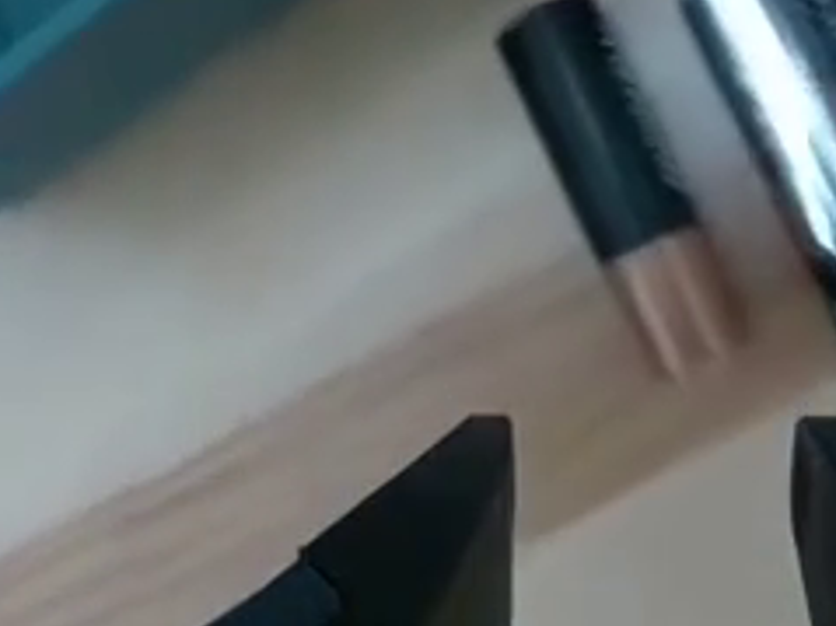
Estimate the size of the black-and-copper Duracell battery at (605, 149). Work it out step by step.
True size ≈ 4.8 cm
Edge pixels: (539, 9), (709, 366)
Apparent size = √((709 - 539)² + (366 - 9)²) = 395 px
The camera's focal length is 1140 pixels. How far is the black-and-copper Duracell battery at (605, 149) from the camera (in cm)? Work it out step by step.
Distance from the camera = focal length × true size / apparent size = 1140 × 4.8 / 395 = 13.9 cm
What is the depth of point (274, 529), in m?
0.16
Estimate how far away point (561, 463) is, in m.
0.15
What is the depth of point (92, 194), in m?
0.16
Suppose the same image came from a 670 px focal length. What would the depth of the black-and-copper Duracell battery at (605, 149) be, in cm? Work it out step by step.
Distance from the camera = focal length × true size / apparent size = 670 × 4.8 / 395 = 8.1 cm
